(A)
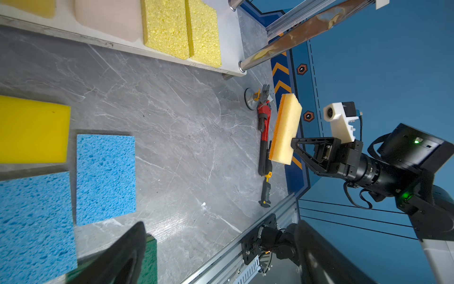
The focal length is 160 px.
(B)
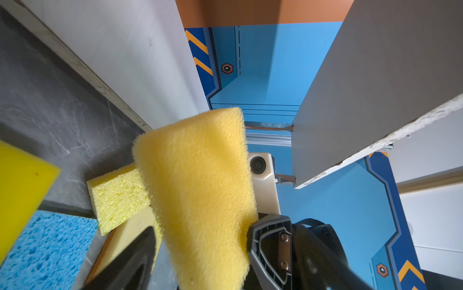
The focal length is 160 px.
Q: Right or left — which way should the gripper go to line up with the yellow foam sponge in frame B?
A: left
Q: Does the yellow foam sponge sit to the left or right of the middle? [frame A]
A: left
